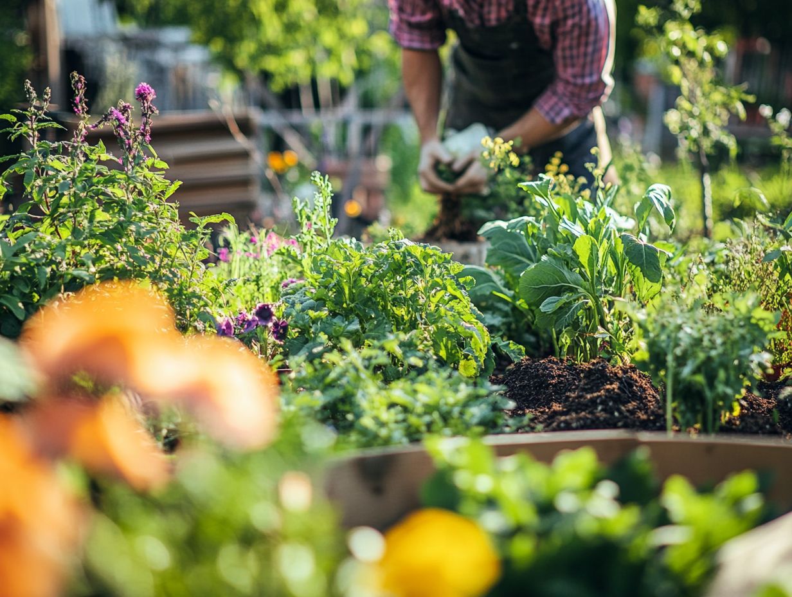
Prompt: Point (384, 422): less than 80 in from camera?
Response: yes

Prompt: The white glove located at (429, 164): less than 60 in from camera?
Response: no

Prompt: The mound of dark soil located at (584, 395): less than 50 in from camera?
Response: no

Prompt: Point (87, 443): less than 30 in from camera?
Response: no

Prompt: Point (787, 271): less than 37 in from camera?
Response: no

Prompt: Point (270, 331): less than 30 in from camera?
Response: no

